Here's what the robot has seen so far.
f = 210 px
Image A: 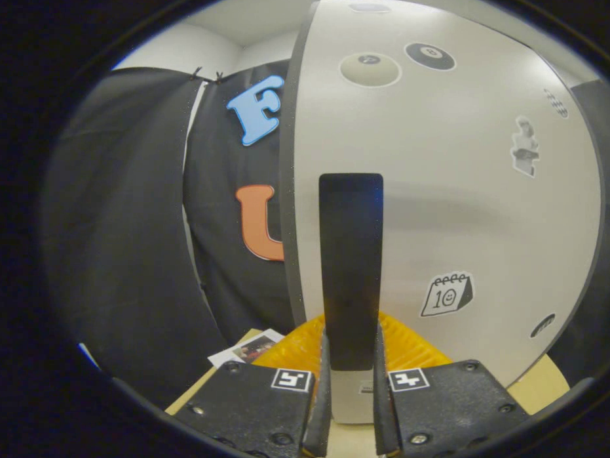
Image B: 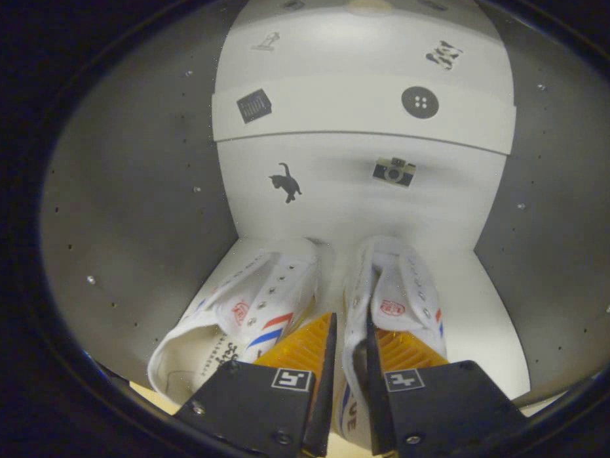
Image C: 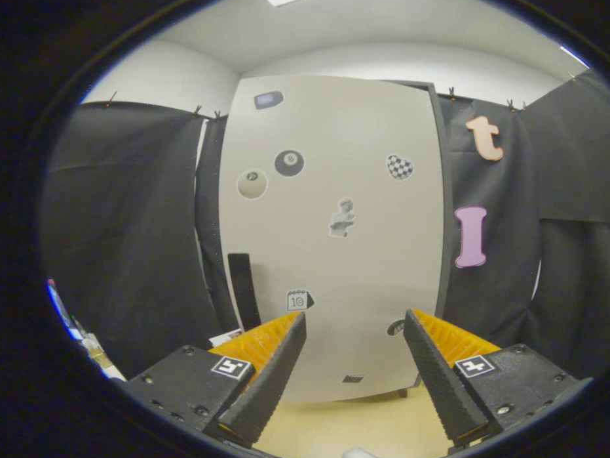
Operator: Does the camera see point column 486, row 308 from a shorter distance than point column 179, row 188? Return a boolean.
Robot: True
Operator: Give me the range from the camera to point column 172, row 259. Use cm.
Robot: 89.6 cm.
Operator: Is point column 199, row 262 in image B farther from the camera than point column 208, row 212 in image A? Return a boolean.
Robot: False
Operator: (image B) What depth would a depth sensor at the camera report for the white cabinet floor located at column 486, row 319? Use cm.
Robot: 12.3 cm.
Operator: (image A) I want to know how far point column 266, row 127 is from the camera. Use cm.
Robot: 84.0 cm.
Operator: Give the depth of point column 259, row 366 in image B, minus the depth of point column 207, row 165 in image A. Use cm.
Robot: -81.3 cm.
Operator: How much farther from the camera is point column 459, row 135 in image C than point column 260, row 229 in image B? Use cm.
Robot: 38.7 cm.
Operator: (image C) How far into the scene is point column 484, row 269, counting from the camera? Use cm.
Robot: 66.7 cm.
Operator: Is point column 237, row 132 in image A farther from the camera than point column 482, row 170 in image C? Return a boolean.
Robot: True
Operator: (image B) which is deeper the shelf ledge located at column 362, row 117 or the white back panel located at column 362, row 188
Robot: The white back panel.
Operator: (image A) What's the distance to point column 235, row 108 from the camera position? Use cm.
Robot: 85.1 cm.
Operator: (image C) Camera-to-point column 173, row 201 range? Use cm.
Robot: 91.2 cm.
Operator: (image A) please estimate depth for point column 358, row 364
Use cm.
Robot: 10.9 cm.
